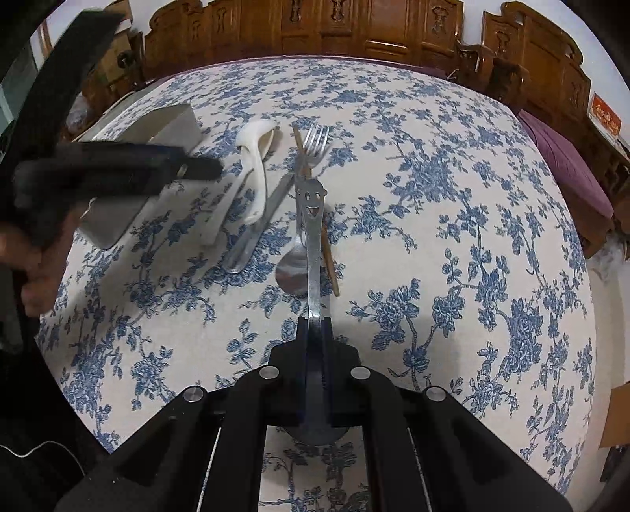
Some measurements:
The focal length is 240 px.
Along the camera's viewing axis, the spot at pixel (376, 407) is 6.2 centimeters out.
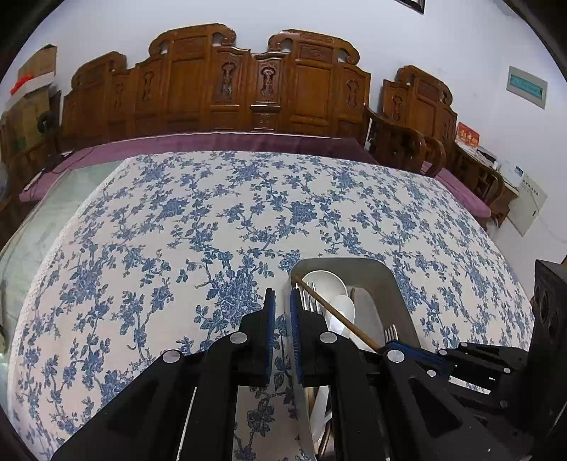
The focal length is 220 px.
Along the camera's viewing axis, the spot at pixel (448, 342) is 21.7 centimeters out.
